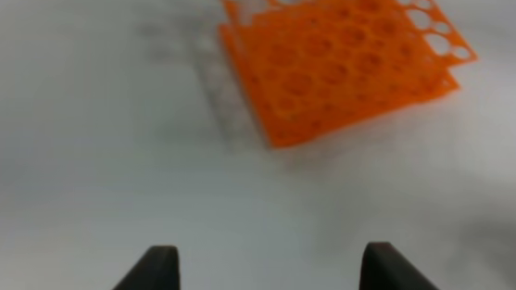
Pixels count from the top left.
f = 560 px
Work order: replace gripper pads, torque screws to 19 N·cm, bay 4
**Would you say the test tube rack located at x=345, y=52 is left or right of the gripper?**
Right

**How far does the hand need to go straight ahead to be even with the test tube rack located at x=345, y=52?**
Roughly 42.3 cm

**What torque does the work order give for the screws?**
19 N·cm

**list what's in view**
orange rack with round holes, pale surface, two dark gripper tips

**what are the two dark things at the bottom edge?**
the gripper's fingertips

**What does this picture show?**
A blurry wrist-camera view of an orange object with rows of round holes on a pale grey surface, with two dark gripper tips at the bottom edge.

